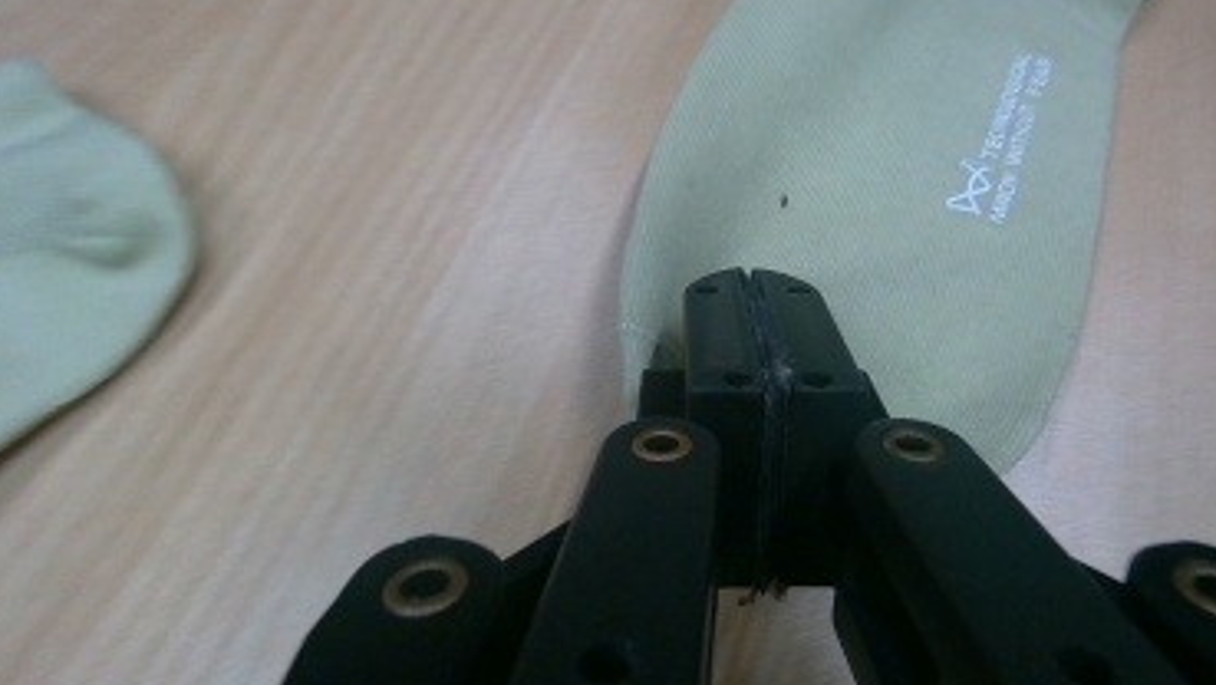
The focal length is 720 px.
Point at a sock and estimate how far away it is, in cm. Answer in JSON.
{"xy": [901, 113], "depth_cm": 13.8}
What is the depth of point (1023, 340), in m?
0.113
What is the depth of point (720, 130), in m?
0.132
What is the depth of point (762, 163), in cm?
13.1
